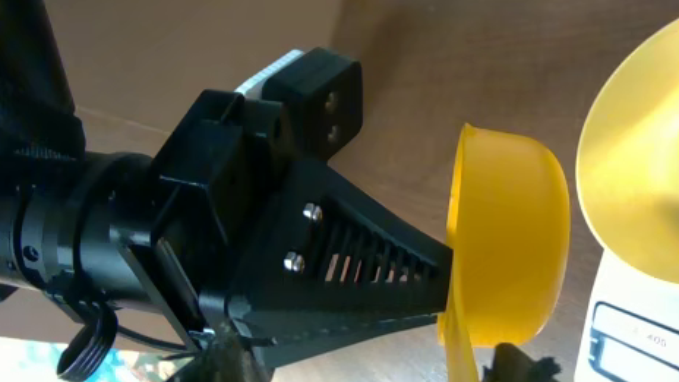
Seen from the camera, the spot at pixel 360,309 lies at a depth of 0.148m.
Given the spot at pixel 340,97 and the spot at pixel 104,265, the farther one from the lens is the spot at pixel 340,97.
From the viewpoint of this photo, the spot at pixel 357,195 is 0.170m away.
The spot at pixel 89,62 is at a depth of 0.822m.
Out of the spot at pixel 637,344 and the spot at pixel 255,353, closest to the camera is the spot at pixel 255,353.
